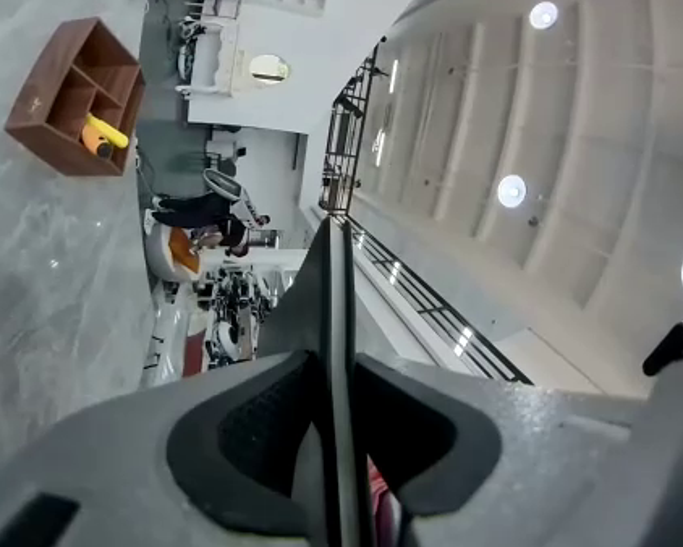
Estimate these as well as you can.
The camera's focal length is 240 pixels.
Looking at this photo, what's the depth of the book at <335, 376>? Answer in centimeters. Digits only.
10.6

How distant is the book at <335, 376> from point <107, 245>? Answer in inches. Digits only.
24.7

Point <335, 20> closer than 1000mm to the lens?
No.

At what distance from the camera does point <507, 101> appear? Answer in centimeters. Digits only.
367.0

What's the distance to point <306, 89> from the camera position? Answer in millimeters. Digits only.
3082

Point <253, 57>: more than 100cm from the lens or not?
Yes.

